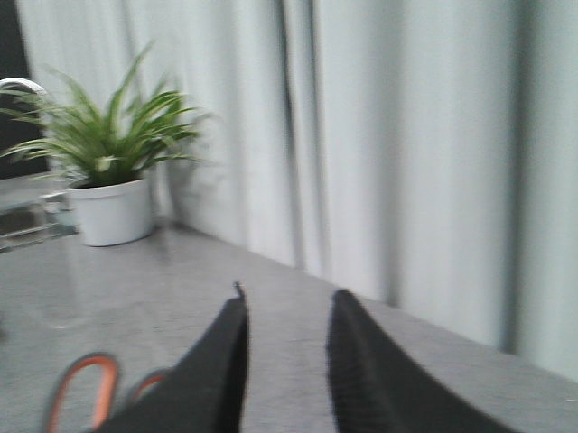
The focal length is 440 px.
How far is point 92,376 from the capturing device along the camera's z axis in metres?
0.50

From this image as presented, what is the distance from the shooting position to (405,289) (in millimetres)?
611

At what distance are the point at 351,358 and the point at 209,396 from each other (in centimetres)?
2.8

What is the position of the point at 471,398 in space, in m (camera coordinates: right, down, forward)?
(0.170, 0.181, 0.422)

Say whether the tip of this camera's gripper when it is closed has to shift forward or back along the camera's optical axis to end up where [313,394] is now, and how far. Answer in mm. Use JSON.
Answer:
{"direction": "forward", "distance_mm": 326}

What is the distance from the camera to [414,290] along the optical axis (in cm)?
59.3

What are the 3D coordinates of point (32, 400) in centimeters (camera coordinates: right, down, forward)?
(-27.3, 20.4, 46.8)

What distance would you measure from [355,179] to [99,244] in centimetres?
62.6

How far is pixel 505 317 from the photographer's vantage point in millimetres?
498

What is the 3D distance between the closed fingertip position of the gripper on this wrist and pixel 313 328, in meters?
0.47

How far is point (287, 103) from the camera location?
69.4 cm

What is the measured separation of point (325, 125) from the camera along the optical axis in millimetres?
622

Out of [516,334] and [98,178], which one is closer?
[516,334]

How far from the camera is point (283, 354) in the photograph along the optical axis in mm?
513

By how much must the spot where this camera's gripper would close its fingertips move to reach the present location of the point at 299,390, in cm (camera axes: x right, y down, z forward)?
(0.6, 15.4, 33.4)

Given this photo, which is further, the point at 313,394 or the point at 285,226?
the point at 285,226

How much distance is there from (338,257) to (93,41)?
89.6cm

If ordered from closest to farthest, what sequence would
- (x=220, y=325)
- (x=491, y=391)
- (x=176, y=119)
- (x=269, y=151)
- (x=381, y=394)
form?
(x=381, y=394) → (x=220, y=325) → (x=491, y=391) → (x=269, y=151) → (x=176, y=119)

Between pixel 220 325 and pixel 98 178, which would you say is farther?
pixel 98 178

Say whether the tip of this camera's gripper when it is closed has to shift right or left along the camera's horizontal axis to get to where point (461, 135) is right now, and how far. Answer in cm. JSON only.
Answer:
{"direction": "right", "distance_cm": 17.6}

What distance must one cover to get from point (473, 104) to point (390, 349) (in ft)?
1.39

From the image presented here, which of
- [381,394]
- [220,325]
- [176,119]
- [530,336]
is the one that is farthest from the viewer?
[176,119]

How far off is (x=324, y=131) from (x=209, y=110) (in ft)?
1.02

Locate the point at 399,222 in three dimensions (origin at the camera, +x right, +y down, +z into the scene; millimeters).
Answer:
(144, 20, 595)

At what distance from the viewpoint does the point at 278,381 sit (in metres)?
0.47

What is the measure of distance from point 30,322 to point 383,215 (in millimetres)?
529

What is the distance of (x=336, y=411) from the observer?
105 mm
